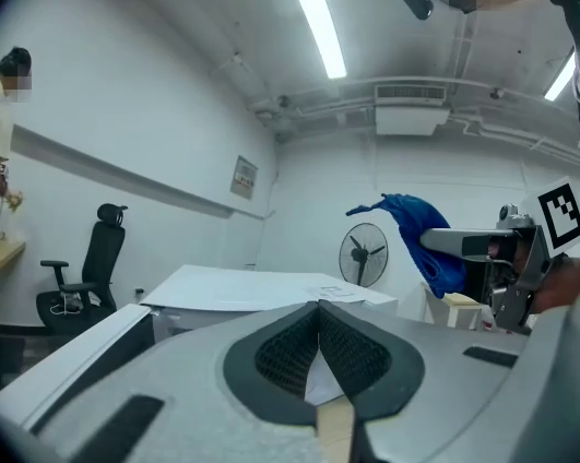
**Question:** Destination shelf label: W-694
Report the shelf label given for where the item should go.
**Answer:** The shelf label is W-694.

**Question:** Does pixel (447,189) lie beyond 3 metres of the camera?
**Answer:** no

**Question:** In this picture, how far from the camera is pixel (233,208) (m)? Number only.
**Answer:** 2.33

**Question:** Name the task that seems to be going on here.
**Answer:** Handling a piece of fabric with grippers

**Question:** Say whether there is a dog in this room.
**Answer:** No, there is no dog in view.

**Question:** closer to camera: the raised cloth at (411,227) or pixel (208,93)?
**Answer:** raised cloth at (411,227)

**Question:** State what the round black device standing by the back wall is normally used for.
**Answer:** Blowing air to cool people

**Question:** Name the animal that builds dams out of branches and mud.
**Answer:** The beaver

